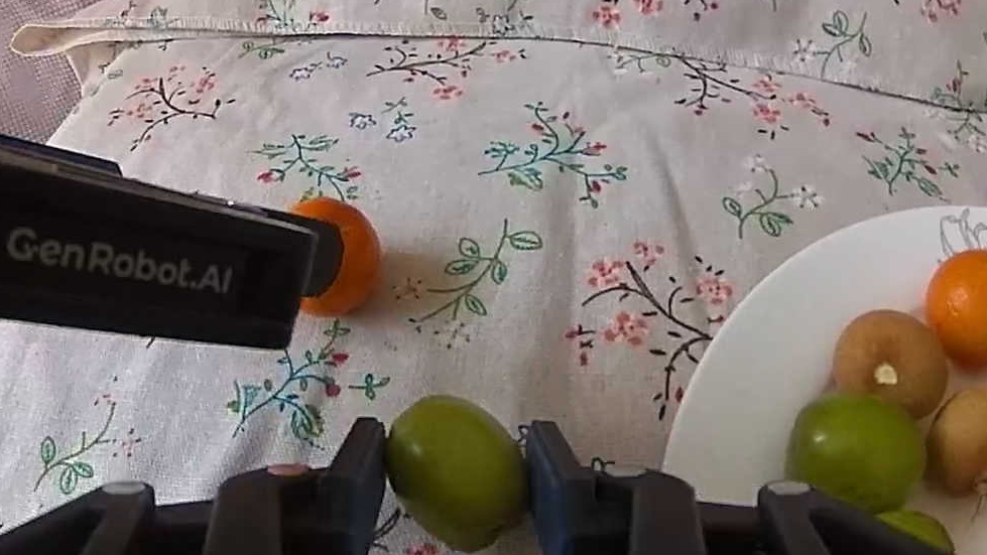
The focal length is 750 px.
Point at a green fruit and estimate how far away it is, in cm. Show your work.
Location: (459, 476)
Edges: (400, 415), (511, 526)
Span in pixels = sqrt((511 - 400)^2 + (526 - 415)^2) = 157 px
Physical span ≈ 2.8 cm
Depth = focal length * physical span / span in pixels = 750 * 2.8 / 157 = 13.4 cm
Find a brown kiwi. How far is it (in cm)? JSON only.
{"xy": [890, 359], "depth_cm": 15.1}
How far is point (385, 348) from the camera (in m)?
0.205
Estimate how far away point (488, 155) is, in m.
0.251
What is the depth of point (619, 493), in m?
0.098
